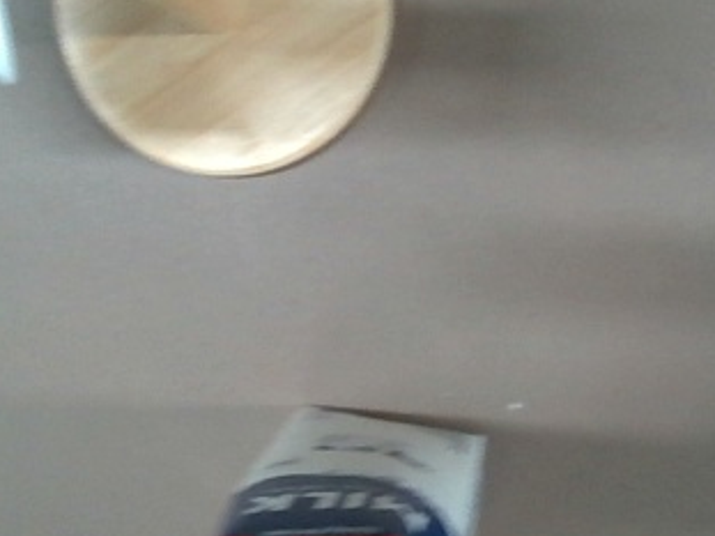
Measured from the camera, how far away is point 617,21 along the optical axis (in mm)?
334

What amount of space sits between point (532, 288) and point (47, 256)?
0.196 metres

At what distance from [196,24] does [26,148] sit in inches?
3.72

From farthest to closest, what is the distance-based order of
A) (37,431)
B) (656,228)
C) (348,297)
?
(37,431)
(348,297)
(656,228)

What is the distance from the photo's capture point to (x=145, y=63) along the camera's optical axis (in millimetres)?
354

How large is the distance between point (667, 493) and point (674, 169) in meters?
0.130

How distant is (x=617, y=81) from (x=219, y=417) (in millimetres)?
207

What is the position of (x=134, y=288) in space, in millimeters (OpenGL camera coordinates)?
(-89, -9, -372)

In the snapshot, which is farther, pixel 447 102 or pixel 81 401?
pixel 81 401

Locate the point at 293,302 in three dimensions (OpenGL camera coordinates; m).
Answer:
(-0.025, -0.014, -0.362)

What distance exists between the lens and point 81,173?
0.372m

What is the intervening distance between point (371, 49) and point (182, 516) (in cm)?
20.4

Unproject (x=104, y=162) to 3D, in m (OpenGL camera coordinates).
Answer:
(-0.099, 0.041, -0.370)

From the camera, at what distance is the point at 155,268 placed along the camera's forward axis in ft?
1.214

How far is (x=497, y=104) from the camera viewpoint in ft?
1.126

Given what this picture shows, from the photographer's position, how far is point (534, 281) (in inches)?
13.63

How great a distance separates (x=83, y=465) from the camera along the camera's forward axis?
38.2cm

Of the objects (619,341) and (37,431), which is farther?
(37,431)

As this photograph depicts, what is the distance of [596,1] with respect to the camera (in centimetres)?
33.4

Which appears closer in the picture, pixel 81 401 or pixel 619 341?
pixel 619 341

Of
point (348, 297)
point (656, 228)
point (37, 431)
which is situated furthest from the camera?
point (37, 431)

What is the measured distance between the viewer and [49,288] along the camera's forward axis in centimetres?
37.8

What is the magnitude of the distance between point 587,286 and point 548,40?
9.5cm
